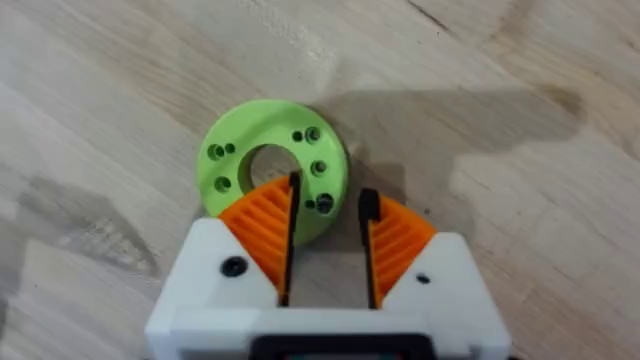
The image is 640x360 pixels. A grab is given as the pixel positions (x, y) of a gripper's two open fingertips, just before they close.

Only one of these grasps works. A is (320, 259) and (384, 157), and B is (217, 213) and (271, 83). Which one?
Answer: B

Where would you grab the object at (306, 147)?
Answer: [[239, 88], [283, 170]]

